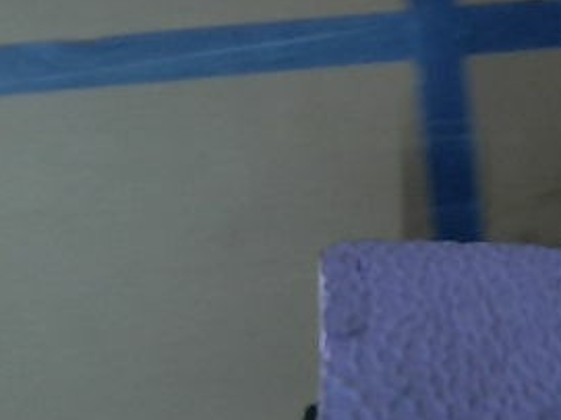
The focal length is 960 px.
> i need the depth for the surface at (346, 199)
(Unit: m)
0.20 m from the camera.
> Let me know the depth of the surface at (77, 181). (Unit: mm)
201 mm, roughly.
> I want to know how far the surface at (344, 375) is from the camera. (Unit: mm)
Its depth is about 128 mm.
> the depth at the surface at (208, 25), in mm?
Somewhere near 185 mm.
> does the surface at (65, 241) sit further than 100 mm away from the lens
yes
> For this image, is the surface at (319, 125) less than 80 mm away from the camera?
no
